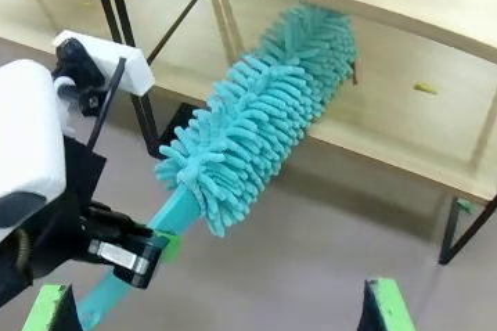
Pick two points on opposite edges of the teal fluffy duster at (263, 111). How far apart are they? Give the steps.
Actual size ≈ 8.6 cm
Endpoints: (223, 80), (298, 139)
Size in the image = sqrt((298 - 223)^2 + (139 - 80)^2) = 95 px
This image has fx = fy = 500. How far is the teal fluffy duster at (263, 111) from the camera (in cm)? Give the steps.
Distance = focal length * actual size / size in the image = 500 * 8.6 / 95 = 45.3 cm
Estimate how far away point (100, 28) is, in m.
0.61
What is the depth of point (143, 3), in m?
0.63
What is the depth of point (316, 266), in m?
0.59
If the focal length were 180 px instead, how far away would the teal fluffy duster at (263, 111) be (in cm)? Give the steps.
Distance = focal length * actual size / size in the image = 180 * 8.6 / 95 = 16.3 cm
